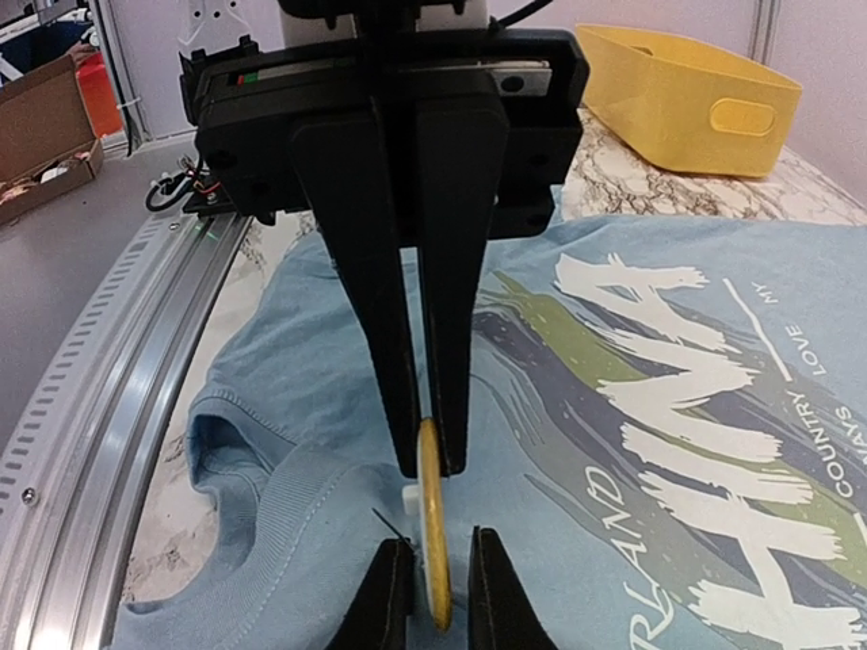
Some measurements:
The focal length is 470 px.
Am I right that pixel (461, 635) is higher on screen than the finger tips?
No.
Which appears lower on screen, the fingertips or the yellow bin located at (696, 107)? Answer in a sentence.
In the picture, the fingertips appear lower than the yellow bin located at (696, 107).
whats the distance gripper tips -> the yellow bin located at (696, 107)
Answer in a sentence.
I'd put it at 448mm.
